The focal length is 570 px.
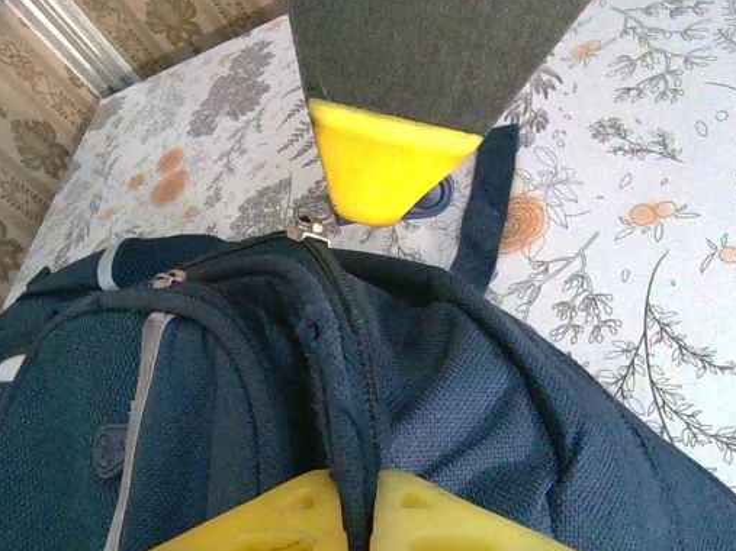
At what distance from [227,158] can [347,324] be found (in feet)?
1.285

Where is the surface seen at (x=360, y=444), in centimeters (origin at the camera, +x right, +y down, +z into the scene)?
(-0.1, 2.7, 9.1)

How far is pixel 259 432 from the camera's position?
0.110 metres

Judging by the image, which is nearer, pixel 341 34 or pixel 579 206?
pixel 341 34

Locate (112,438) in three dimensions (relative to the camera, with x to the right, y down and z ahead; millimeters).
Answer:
(-66, 42, 142)

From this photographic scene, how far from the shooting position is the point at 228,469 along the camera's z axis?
4.39 inches

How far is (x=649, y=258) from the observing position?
262 mm

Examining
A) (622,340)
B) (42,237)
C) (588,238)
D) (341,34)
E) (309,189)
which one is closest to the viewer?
(341,34)

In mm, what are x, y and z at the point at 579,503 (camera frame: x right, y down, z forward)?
(38, 41, 100)

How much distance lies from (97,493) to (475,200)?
24.7 cm

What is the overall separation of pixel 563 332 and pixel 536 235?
60mm

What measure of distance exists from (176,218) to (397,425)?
0.390 metres

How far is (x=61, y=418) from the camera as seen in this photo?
0.518 ft

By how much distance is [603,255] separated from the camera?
273mm

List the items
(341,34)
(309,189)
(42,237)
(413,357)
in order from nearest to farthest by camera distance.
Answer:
(341,34), (413,357), (309,189), (42,237)

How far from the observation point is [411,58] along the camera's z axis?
0.104 meters

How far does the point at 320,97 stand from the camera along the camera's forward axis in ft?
0.353

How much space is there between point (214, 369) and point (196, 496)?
0.092ft

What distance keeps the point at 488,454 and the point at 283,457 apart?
39 mm

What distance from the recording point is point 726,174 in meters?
0.270

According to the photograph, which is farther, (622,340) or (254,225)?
(254,225)

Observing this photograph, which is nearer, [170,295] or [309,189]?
[170,295]

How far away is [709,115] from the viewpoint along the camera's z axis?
0.961ft
